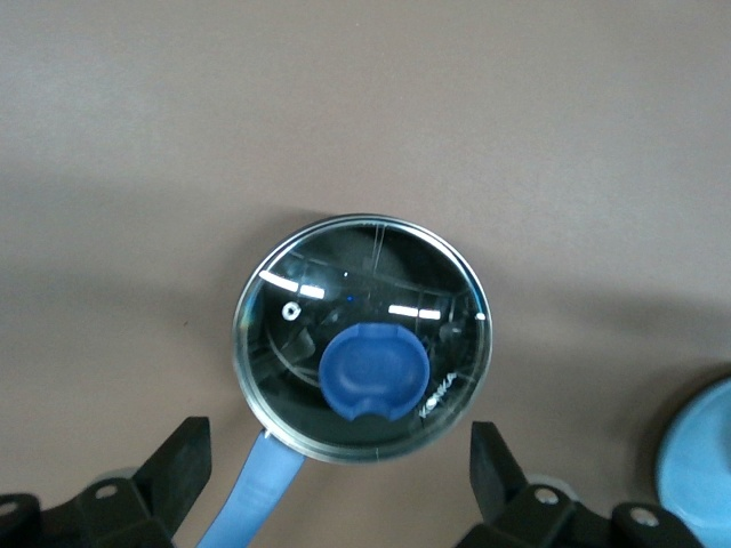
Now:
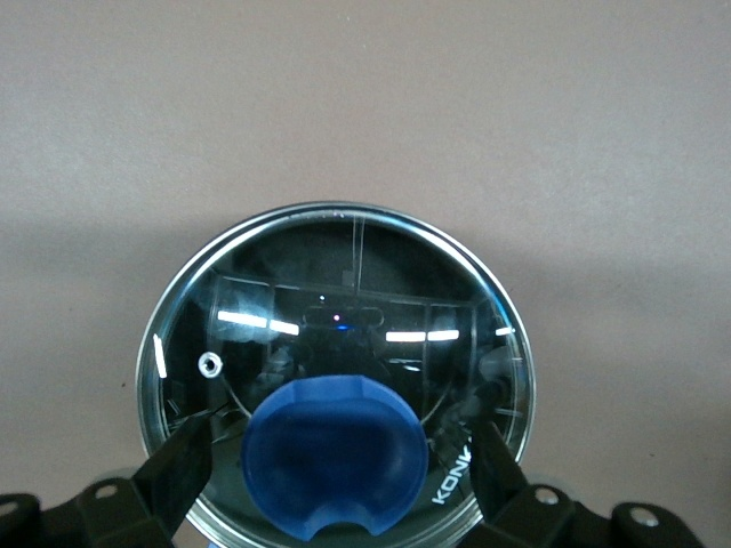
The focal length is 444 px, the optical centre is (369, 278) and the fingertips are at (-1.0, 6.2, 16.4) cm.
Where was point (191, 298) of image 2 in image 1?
[279, 267]
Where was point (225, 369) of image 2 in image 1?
[300, 315]
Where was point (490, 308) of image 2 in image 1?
[469, 299]
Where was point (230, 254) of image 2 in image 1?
[301, 243]
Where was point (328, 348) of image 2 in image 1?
[360, 311]
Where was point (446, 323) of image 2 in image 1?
[432, 305]
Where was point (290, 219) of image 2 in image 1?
[342, 225]
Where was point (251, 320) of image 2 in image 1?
[311, 286]
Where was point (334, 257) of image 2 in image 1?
[359, 249]
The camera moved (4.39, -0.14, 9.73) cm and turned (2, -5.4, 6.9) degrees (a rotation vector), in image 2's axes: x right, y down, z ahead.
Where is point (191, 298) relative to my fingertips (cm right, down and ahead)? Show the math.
Same point in image 1: (279, 267)
Lens distortion: small
Without the rotation = (279, 267) rotated by (-2, 5.4, -6.9) degrees = (322, 291)
Disparity in x = 322 - 191 = 131 px
Pixels from centre = 322 - 369 = -47 px
Depth = (focal length * move right - pixels from centre * move ahead) / disparity = (444 * 4.39 - (-47) * 9.73) / 131 = (1949.16 - (-457.31)) / 131 = 2406.47 / 131 = 18.4 cm
Right of the camera = (x - centre x) * depth / focal length = (191 - 369) * 18.4 / 444 = -7.4 cm
Down from the camera = (y - centre y) * depth / focal length = (298 - 278) * 18.4 / 444 = 0.8 cm
From the fingertips = (right, down, depth) - fingertips = (-7.4, 0.8, 18.4) - (-1.0, 6.2, 16.4) = (-6.4, -5.4, 2.0) cm
Between the fingers? no
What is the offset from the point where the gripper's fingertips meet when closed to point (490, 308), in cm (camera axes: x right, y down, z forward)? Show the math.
Same point in image 1: (469, 299)
Lens distortion: small
Without the rotation = (469, 299) rotated by (-2, 5.4, -6.9) degrees = (517, 300)
Disparity in x = 517 - 490 = 27 px
Pixels from centre = 517 - 369 = 148 px
Depth = (focal length * move right - pixels from centre * move ahead) / disparity = (444 * 4.39 - 148 * 9.73) / 27 = (1949.16 - 1440.04) / 27 = 509.12 / 27 = 18.9 cm
Right of the camera = (x - centre x) * depth / focal length = (490 - 369) * 18.9 / 444 = 5.2 cm
Down from the camera = (y - centre y) * depth / focal length = (308 - 278) * 18.9 / 444 = 1.3 cm
From the fingertips = (right, down, depth) - fingertips = (5.2, 1.3, 18.9) - (-1.0, 6.2, 16.4) = (6.2, -4.9, 2.5) cm
Between the fingers? no
